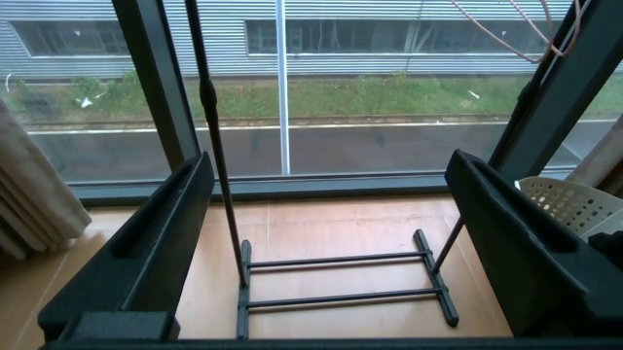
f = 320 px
[request] Could you estimate how far point (x=380, y=261) is from the camera?
[reply] Maybe 87.4 centimetres.
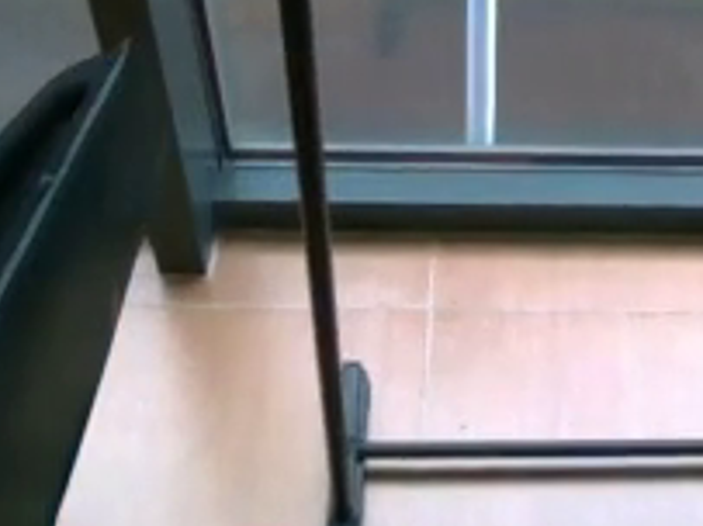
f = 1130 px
[request] Could you estimate how far point (x=431, y=382) is from the camera?
[reply] Maybe 147.6 centimetres.
